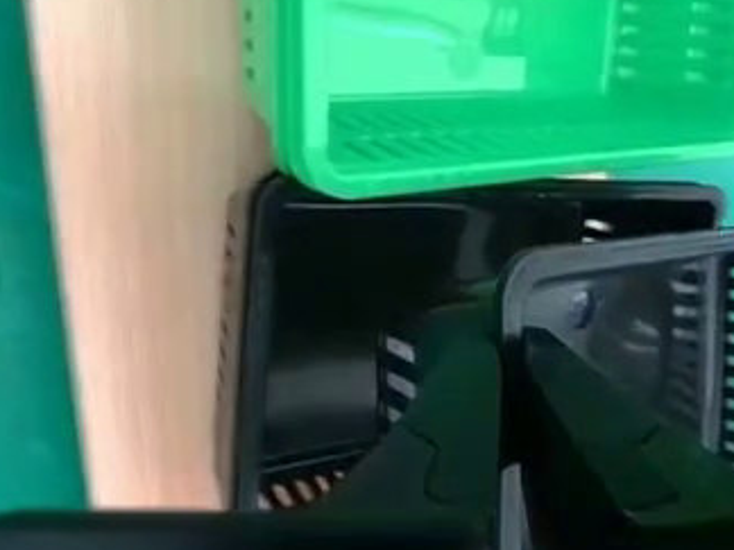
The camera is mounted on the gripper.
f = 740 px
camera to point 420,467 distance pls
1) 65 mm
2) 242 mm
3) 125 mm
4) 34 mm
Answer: 1
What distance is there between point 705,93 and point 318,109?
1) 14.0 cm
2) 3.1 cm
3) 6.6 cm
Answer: 1
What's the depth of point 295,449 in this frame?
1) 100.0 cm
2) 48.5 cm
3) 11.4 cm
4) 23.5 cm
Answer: 4
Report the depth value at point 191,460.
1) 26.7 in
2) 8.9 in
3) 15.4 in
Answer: 2
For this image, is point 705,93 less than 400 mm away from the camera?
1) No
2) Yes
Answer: 2
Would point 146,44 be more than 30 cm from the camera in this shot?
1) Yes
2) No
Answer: 2
